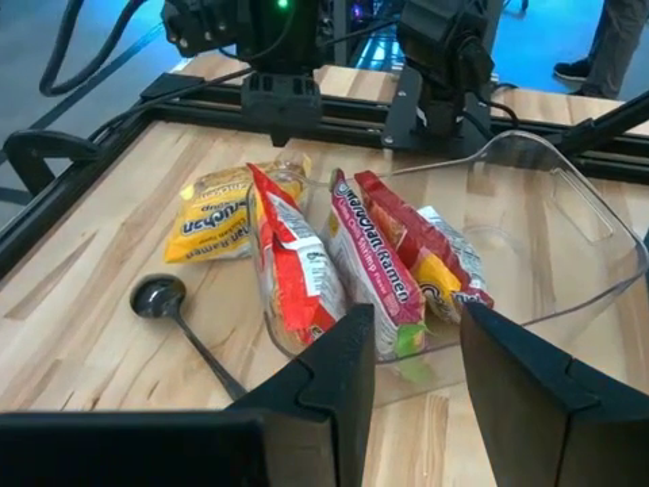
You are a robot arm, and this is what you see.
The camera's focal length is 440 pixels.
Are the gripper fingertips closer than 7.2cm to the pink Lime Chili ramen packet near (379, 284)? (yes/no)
No
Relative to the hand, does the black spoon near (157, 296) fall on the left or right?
Left
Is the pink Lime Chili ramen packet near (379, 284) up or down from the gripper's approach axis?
Down
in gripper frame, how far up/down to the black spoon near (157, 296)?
10.8cm down
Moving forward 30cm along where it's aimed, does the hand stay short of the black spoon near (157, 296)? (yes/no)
No
